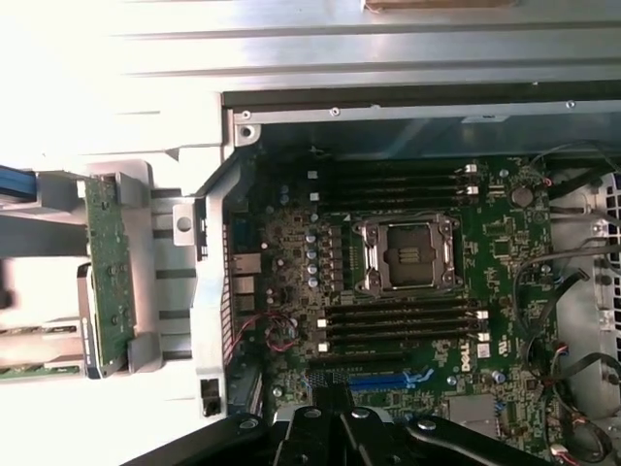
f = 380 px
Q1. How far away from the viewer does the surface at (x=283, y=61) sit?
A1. Its depth is about 15.2 in.

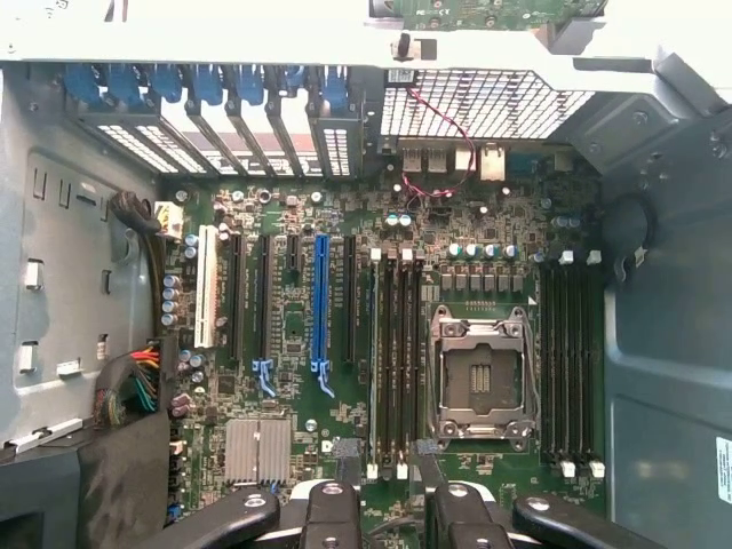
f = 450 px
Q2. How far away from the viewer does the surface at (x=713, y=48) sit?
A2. Its depth is about 7.6 in.

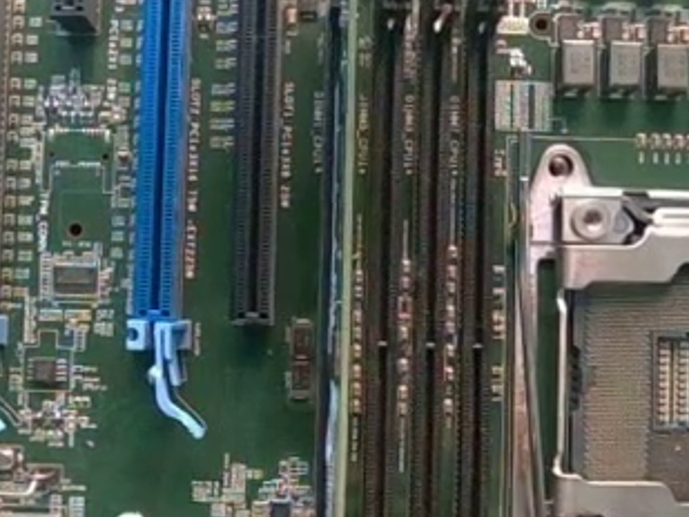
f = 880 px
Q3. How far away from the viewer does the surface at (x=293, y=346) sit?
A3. Its depth is about 7.6 in.

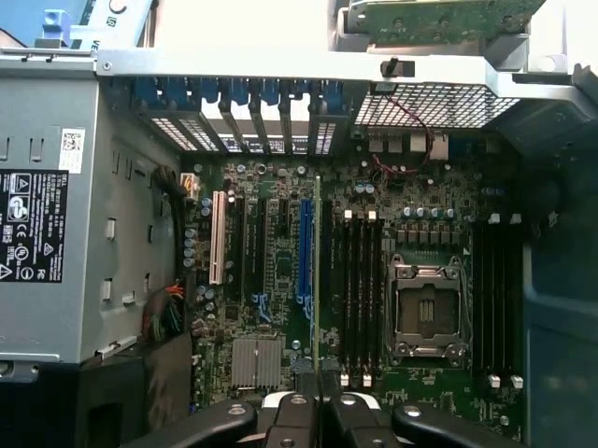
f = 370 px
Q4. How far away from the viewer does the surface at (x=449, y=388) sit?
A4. Its depth is about 13.4 in.

